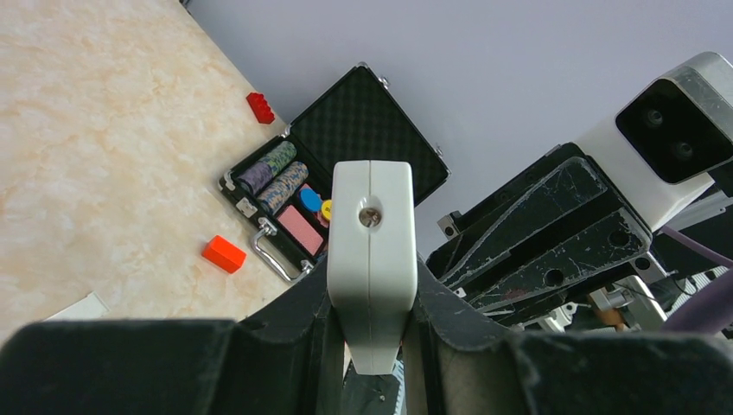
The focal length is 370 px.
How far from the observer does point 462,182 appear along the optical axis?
879mm

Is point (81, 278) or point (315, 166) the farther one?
point (315, 166)

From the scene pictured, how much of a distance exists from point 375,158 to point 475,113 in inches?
9.37

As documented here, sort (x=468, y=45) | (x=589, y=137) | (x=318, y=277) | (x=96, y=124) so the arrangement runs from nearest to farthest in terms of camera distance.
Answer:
1. (x=318, y=277)
2. (x=589, y=137)
3. (x=96, y=124)
4. (x=468, y=45)

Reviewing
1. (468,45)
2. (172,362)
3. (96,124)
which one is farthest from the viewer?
(468,45)

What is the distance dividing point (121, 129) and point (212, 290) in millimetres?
256

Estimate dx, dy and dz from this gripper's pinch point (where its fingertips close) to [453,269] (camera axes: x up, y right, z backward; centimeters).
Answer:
(-1.1, 3.9, -3.3)

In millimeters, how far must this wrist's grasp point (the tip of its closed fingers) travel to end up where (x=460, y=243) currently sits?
81

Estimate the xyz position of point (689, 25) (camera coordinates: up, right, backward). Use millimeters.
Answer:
(319, 556, -648)

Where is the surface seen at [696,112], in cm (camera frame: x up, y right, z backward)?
(3.7, 12.8, -14.5)

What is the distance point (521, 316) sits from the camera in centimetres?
21.1

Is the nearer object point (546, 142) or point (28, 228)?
point (28, 228)

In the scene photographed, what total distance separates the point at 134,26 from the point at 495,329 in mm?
779

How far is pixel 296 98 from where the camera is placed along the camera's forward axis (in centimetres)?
87.7

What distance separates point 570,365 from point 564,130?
2.805 feet

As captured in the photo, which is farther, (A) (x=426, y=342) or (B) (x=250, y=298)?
(B) (x=250, y=298)

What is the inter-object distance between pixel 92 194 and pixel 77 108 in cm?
13.0

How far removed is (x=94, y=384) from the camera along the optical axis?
3.0 centimetres

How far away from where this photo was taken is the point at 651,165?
0.174 metres

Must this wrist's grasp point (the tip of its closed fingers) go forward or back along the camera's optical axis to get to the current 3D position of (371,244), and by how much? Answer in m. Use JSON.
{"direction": "back", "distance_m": 0.063}

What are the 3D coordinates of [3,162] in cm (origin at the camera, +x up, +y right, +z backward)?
(4.7, -38.4, -38.6)

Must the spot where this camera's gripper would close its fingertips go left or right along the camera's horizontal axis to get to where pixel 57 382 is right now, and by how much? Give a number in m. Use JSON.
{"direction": "left", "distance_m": 0.026}

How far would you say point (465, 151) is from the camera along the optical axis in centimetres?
84.4

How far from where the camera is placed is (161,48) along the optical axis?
2.145ft

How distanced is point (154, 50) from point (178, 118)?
0.144 m

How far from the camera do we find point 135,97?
0.555 meters

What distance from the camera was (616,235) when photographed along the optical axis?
0.168 m
